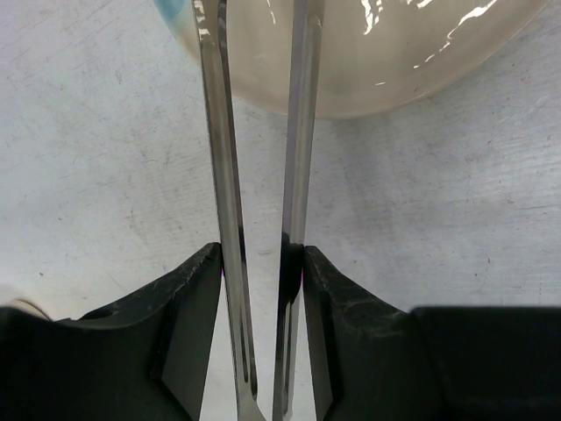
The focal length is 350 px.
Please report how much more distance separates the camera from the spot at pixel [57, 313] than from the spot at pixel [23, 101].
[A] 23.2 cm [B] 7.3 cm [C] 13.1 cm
C

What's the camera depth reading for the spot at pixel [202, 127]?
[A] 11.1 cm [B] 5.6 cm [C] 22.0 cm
C

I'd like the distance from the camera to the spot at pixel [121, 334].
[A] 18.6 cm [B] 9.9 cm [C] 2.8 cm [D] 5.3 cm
D

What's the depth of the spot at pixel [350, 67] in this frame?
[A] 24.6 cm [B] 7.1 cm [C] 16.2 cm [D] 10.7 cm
C

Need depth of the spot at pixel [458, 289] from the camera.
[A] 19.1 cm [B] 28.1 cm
A

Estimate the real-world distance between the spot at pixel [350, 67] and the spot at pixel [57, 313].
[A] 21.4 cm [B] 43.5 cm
B

